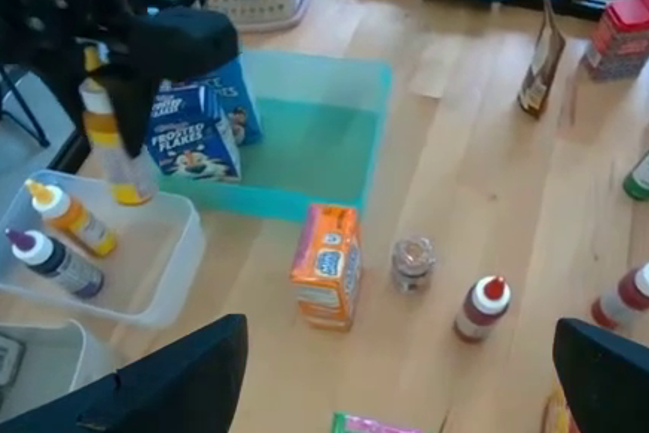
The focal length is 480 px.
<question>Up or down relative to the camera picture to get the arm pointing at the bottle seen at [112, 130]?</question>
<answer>up</answer>
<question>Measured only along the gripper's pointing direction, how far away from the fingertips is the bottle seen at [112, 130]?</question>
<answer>~24.3cm</answer>
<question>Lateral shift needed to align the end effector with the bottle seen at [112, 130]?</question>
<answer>left 17.8cm</answer>
